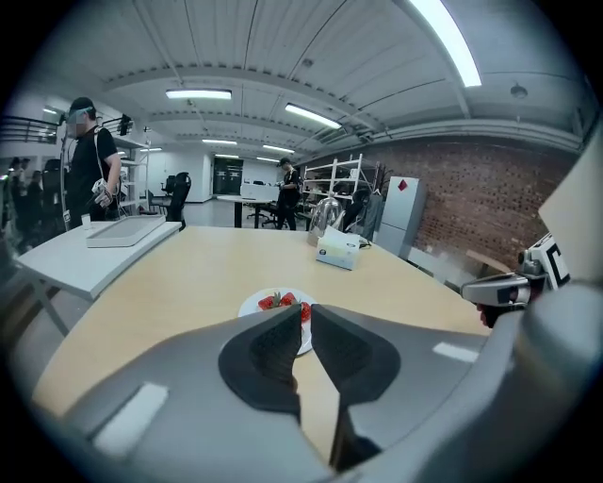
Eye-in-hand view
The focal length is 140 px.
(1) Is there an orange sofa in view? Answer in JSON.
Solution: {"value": false}
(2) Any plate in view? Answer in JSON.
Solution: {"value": true}
